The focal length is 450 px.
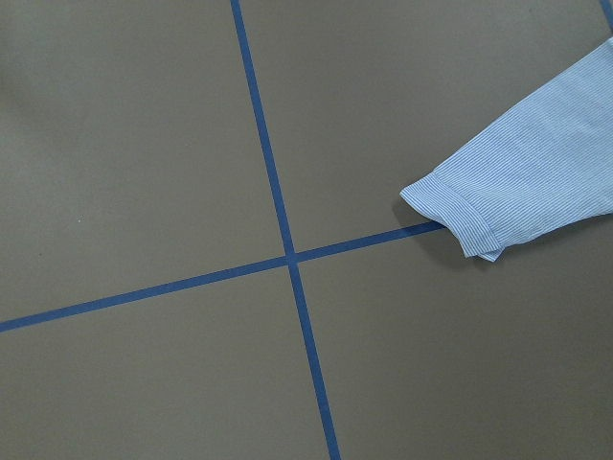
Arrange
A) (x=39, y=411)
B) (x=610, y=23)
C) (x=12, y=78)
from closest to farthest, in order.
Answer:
(x=39, y=411)
(x=610, y=23)
(x=12, y=78)

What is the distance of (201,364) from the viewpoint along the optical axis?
17.69 inches

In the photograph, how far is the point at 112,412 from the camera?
1.469 feet

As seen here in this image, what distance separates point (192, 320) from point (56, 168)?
0.235m

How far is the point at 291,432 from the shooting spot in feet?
1.417

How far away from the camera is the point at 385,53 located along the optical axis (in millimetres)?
495

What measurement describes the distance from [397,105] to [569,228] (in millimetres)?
216

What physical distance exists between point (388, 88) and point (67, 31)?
0.386 m

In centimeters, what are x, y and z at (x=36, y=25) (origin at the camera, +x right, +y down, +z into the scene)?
(-32.6, -25.0, 53.3)

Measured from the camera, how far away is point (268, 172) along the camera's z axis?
48.0cm

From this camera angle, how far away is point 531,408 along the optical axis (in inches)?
16.54

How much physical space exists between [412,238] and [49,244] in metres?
0.389

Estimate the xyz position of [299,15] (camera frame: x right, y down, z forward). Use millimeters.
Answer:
(-9, -248, 510)

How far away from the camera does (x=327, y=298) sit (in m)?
0.452

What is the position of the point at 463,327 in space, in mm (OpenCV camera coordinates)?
(153, 93, 437)

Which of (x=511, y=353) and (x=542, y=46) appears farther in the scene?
(x=542, y=46)

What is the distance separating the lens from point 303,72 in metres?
0.497

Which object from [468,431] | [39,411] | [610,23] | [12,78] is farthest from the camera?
[12,78]

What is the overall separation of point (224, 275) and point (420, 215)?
0.213 metres

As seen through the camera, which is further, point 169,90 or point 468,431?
point 169,90

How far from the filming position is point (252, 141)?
0.487 m

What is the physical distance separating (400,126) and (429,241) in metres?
0.128

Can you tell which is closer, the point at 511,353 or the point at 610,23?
the point at 511,353
